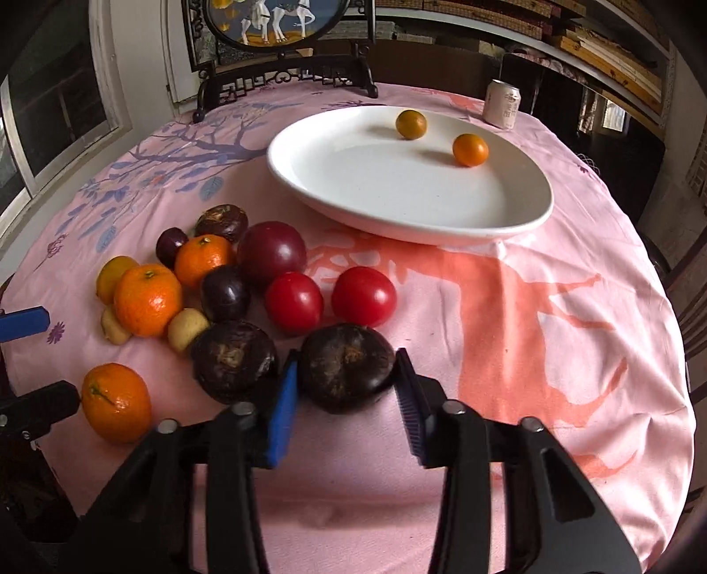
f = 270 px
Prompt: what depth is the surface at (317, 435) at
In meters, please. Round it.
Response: ~0.10 meters

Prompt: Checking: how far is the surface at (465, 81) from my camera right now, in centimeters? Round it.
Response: ~81 centimeters

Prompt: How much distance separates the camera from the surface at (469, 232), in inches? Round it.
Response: ~5 inches

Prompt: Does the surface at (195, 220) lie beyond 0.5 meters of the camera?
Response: no

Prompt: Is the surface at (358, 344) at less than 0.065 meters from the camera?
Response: no

